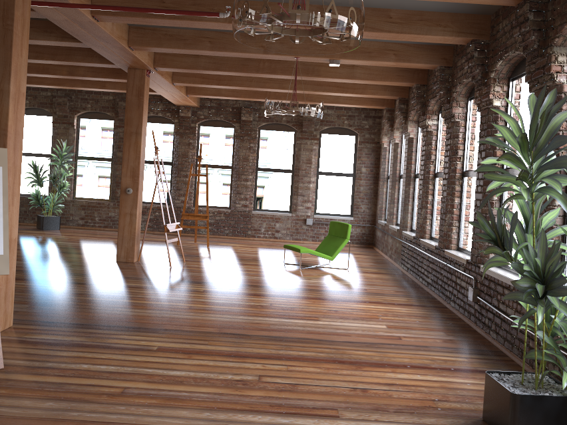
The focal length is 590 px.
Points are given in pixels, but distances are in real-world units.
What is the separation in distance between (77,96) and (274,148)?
16.0 feet

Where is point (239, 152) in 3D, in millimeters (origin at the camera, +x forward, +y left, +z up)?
(14153, 1065, 1444)

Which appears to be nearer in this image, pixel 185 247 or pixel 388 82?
pixel 388 82

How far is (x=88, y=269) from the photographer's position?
853cm

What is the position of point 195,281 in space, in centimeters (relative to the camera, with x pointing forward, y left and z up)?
(812, 121, -95)

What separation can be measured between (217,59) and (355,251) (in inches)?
227

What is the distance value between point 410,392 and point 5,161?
3442 mm

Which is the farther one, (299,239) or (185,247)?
(299,239)

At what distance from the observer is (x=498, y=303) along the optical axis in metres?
5.76

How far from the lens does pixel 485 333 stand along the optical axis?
6.06m

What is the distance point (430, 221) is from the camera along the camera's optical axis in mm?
9225

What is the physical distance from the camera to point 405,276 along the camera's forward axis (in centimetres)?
986

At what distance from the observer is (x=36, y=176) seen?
43.9 feet

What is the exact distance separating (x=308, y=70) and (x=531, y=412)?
22.3 ft

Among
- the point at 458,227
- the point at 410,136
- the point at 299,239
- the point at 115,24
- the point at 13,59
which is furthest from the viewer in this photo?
the point at 299,239

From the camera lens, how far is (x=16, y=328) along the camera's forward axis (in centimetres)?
527

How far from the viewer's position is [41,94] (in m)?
14.1

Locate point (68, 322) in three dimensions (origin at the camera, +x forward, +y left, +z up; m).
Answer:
(5.58, 2.01, -1.03)

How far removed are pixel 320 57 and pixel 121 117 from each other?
24.9 feet

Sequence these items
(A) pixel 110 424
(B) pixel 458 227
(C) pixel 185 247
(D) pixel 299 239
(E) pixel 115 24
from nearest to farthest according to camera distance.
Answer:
(A) pixel 110 424, (E) pixel 115 24, (B) pixel 458 227, (C) pixel 185 247, (D) pixel 299 239

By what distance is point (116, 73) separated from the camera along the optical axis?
10.7m

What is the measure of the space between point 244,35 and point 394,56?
4.46 meters

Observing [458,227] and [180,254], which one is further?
[180,254]
